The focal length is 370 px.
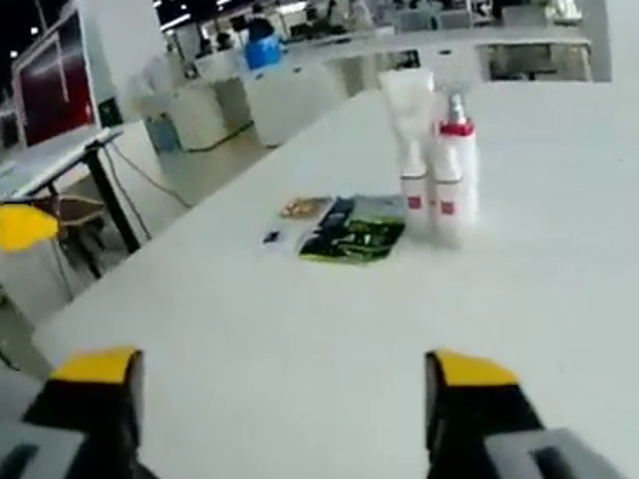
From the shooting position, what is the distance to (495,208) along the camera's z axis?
1.408 feet

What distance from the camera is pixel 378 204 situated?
49.5 centimetres

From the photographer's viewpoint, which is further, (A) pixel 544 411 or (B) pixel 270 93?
(B) pixel 270 93

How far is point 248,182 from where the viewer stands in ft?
2.258

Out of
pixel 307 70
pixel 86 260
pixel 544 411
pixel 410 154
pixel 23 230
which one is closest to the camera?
pixel 23 230

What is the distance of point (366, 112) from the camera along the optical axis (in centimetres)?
93.5

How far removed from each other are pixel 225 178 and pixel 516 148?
2.650 meters

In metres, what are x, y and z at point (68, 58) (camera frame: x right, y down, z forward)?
(-0.453, -0.321, 0.488)

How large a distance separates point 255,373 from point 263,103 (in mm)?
3112

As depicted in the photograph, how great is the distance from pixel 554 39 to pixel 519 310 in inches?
93.62

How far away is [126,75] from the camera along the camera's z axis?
3.858m

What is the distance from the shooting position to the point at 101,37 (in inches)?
136.18

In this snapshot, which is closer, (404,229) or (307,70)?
(404,229)

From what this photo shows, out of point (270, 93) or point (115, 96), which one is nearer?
point (270, 93)

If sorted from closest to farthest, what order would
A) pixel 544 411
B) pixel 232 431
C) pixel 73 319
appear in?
pixel 544 411 → pixel 232 431 → pixel 73 319

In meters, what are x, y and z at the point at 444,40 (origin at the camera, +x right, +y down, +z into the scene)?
(0.931, -1.365, 2.210)

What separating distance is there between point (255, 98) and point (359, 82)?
3.249ft

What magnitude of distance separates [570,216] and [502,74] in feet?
9.877

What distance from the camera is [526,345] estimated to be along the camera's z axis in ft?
0.846

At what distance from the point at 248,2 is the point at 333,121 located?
4915mm

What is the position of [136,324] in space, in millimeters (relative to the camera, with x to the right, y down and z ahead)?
(-211, 106, 384)

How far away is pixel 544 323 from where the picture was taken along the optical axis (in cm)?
26.9

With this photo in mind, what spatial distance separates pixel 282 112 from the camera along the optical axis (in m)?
3.056
